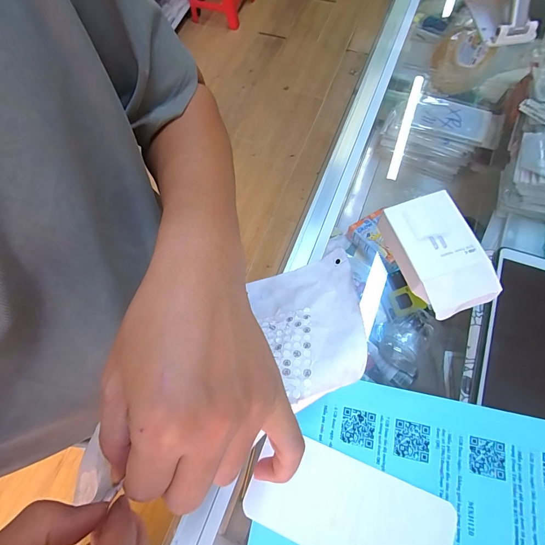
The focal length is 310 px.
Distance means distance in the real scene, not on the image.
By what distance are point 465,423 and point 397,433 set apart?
5.8 cm

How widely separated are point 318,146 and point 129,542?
164.4 cm

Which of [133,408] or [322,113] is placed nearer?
[133,408]

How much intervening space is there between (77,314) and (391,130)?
2.188ft

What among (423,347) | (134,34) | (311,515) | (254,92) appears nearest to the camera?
(134,34)

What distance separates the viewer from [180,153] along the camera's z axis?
0.830 ft

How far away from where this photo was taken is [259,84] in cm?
176.9

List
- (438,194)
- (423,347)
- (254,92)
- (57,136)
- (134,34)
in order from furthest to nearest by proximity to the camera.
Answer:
(254,92), (423,347), (438,194), (134,34), (57,136)

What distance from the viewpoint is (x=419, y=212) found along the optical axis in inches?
12.06

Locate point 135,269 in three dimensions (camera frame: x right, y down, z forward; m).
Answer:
(-0.122, -0.003, 0.278)

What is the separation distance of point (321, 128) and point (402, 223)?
4.901 ft

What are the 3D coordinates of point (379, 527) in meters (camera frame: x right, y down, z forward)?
(0.086, 0.204, 0.249)

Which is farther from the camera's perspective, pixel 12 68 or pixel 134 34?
pixel 134 34

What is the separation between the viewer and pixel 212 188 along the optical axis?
9.03 inches

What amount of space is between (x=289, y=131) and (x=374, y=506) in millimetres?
1724

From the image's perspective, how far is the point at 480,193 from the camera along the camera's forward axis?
28.03 inches

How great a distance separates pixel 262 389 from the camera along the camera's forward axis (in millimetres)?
174

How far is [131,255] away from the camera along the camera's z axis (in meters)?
0.27

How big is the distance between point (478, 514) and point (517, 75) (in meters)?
0.72

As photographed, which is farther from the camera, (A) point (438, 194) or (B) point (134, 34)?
(A) point (438, 194)

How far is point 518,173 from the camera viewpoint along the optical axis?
42.8cm

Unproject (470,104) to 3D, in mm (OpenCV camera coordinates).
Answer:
(404, -341, 635)

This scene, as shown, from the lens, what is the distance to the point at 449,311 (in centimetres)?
27.8
